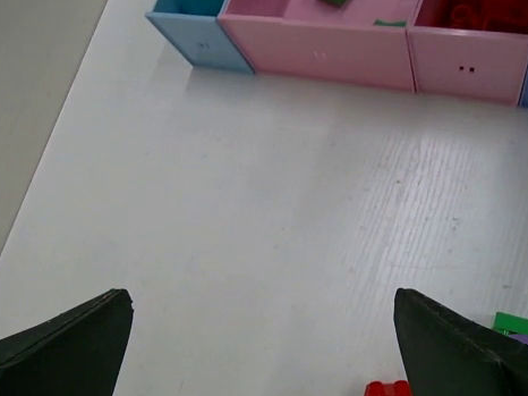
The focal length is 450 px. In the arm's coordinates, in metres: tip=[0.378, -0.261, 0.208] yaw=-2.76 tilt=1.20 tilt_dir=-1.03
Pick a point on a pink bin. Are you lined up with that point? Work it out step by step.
Pink bin: pixel (289, 33)
Where the gripper would land, going straight down: (371, 340)
Offset right in the picture ≈ -0.032 m
Offset up in the picture ≈ 0.221 m
Picture right, in the arm's axes = (cos(yaw), sin(yaw)) = (cos(-2.76), sin(-2.76)) = (-0.928, -0.372)
Picture up, in the arm's axes = (-sin(yaw), cos(yaw)) = (0.372, -0.928)
Move = offset right · picture right + offset up · picture up = -0.032 · (-0.928, -0.372) + 0.221 · (0.372, -0.928) = (0.112, -0.193) m
New position = tip + move = (0.378, -0.261) + (0.112, -0.193) = (0.490, -0.454) m
Length of the move = √(0.112² + (-0.193)²) = 0.223 m
Lined up (within 0.02 m)? 0.223 ≥ 0.02, so no
